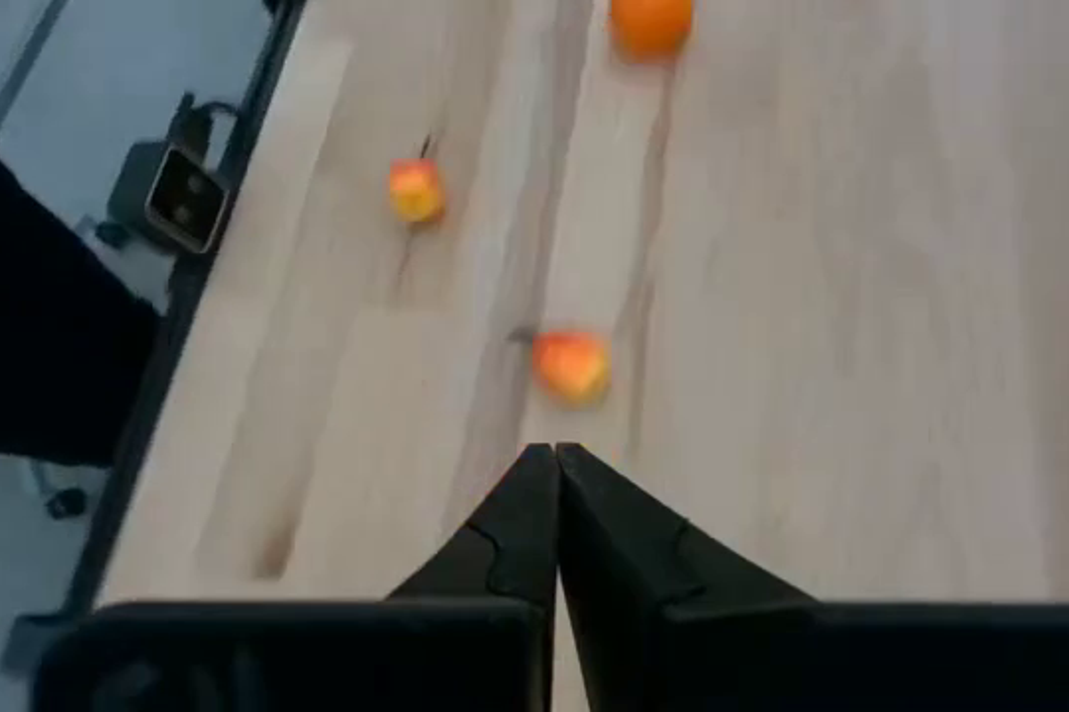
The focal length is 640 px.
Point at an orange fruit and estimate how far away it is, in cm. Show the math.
Position in the image: (646, 42)
Endpoints: (612, 29), (691, 29)
Size in the image = 691 − 612 = 79 px
True size ≈ 3.9 cm
Depth = focal length × true size ÷ size in the image = 640 × 3.9 ÷ 79 = 31.6 cm
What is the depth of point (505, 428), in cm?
27.5
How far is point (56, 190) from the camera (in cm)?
165.6
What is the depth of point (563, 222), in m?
0.303
